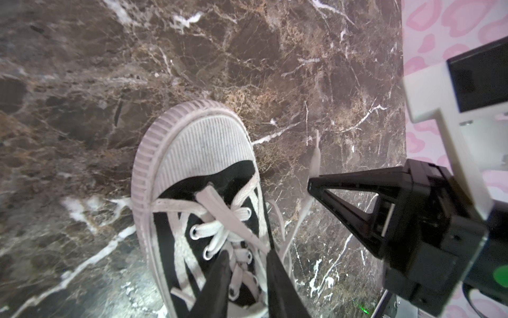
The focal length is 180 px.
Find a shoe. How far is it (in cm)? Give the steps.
Location: (200, 211)
Edges: (136, 227), (264, 201)
Size in the image = sqrt((264 - 136)^2 + (227 - 201)^2) = 131 px
Physical size: about 9.0 cm
Depth = focal length * physical size / size in the image = 180 * 9.0 / 131 = 12.4 cm
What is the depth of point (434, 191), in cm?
12.7
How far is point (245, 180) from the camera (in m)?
0.139
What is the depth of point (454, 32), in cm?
41.4
